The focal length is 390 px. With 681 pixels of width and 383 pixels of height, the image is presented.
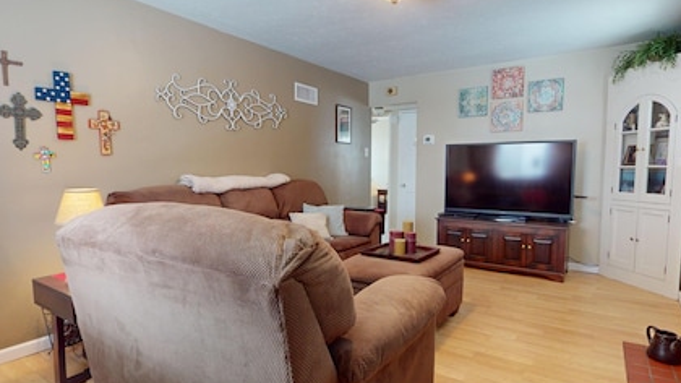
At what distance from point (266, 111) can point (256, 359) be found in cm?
340

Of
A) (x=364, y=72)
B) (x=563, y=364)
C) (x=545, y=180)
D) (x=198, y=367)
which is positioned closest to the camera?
(x=198, y=367)

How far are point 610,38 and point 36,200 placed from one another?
16.0 ft

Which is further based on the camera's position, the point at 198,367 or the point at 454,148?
the point at 454,148

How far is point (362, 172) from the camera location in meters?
5.65

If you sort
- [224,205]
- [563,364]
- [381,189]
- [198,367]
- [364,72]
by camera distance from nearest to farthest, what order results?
[198,367], [563,364], [224,205], [364,72], [381,189]

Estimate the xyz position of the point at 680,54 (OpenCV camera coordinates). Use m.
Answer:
(2.91, -1.17, 3.32)

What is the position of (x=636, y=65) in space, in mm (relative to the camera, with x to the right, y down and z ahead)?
(2723, -1147, 3564)

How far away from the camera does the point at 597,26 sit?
344cm

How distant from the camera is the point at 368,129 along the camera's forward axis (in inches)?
228

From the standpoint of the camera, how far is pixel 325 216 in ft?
12.7

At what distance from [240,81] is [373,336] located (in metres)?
3.21

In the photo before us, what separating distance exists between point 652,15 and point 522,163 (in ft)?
5.32

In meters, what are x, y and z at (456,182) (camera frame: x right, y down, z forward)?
(1.38, -0.10, 4.60)

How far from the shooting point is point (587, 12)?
3.13 m

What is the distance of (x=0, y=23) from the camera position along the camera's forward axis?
2.34 m

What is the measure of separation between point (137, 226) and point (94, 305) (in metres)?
0.51

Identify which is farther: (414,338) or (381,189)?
(381,189)

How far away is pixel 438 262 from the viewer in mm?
2699

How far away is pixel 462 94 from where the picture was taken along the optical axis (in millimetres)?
4898

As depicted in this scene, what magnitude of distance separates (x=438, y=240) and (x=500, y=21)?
234 cm

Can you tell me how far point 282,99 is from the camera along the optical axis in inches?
170

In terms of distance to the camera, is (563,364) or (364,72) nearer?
(563,364)
